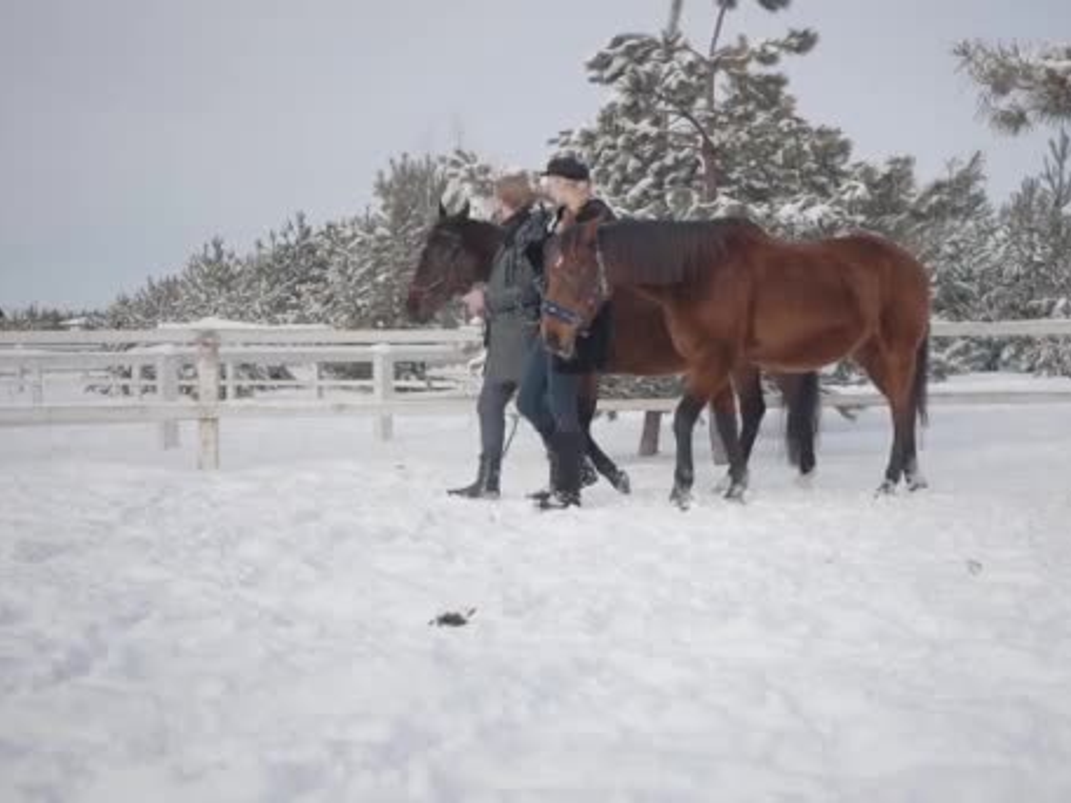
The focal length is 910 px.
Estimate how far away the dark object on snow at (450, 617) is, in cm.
291.0
